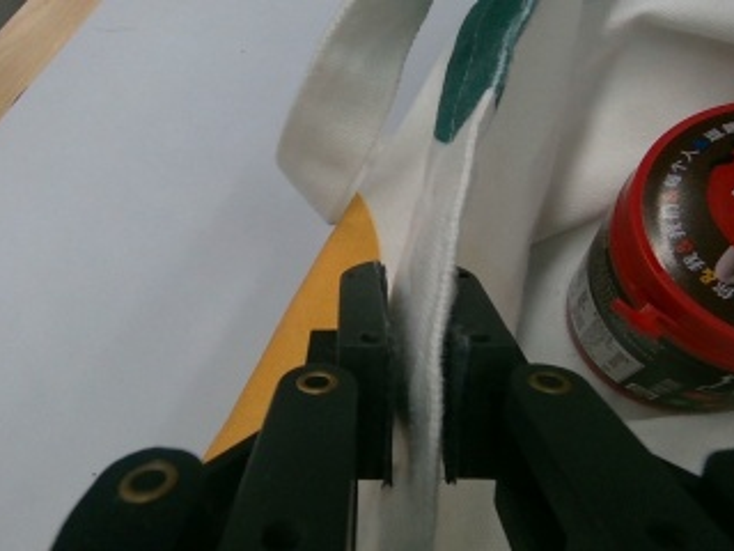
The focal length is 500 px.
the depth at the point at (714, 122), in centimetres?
Depth: 12.0 centimetres.
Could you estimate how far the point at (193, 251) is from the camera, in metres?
The camera is 0.216 metres from the point at (193, 251).
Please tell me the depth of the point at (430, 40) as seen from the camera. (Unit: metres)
I'd estimate 0.241 metres.
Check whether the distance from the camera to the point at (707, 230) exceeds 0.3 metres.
No.
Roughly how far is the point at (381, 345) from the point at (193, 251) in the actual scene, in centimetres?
Around 15.9 centimetres, point to point.
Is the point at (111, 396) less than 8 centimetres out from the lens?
No.
